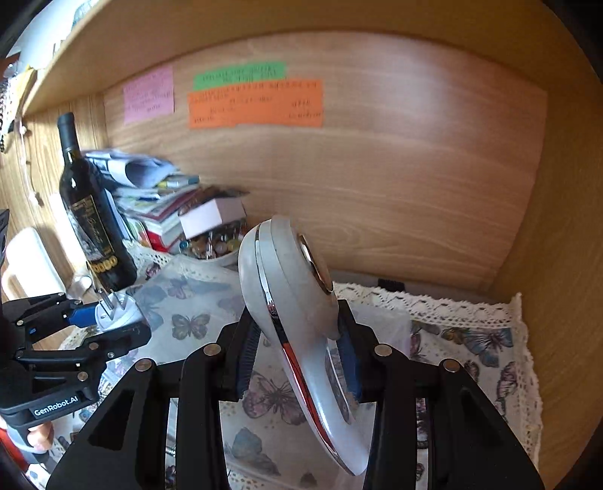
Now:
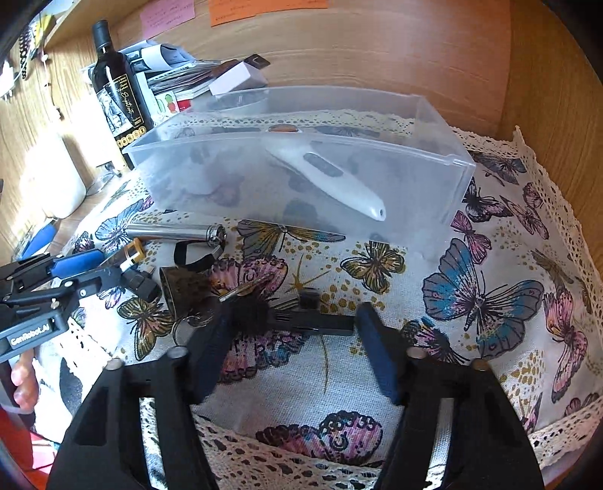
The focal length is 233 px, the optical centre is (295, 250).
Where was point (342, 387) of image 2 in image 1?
out of view
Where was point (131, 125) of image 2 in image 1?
[101, 255]
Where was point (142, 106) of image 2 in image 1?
[112, 231]
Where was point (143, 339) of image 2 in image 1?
out of view
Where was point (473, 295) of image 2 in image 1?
out of view
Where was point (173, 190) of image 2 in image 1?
hidden
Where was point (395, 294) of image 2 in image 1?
out of view
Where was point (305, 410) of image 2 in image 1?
out of view
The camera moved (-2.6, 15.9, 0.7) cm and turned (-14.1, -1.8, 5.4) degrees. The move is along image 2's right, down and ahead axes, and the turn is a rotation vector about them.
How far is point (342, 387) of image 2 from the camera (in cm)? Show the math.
Match in image 1: out of view, so can't triangulate
Depth by eye ≈ 9.5 cm
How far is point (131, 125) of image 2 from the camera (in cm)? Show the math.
Match in image 1: (101, 255)
Lens distortion: too large to triangulate
Depth by eye ≈ 24.8 cm
